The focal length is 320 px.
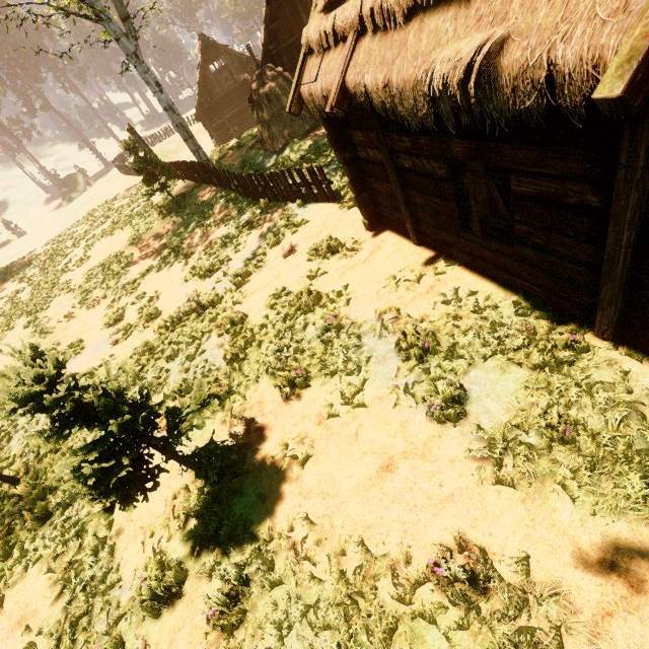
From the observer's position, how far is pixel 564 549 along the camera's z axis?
3.23 m

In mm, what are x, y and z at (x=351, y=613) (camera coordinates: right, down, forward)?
(300, 3223, 3625)

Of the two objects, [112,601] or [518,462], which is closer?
[518,462]

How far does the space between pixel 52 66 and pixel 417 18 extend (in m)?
94.4

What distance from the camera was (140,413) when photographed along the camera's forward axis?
12.8 ft

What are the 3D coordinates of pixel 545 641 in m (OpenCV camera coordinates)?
(1.94, 2.79, 2.86)

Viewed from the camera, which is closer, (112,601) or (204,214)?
(112,601)

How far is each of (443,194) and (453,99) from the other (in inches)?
91.2

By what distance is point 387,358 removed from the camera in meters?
5.70

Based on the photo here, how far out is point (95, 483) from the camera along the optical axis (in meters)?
3.87

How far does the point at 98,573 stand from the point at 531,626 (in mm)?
6382

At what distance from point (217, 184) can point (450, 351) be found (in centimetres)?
1579

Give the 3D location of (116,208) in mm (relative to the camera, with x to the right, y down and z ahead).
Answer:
(-15914, -8867, 24781)

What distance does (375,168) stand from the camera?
6848mm

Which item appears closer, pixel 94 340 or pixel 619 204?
pixel 619 204

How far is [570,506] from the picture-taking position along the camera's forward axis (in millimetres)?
3408

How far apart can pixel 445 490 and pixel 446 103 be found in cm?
450

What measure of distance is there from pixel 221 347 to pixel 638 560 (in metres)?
7.85

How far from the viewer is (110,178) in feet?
131

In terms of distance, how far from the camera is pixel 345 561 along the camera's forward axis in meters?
4.03

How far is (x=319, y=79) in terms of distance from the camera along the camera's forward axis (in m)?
5.79

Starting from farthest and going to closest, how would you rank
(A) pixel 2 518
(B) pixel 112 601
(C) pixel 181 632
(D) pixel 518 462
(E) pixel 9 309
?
1. (E) pixel 9 309
2. (A) pixel 2 518
3. (B) pixel 112 601
4. (C) pixel 181 632
5. (D) pixel 518 462

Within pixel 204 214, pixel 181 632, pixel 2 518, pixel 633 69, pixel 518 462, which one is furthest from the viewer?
pixel 204 214
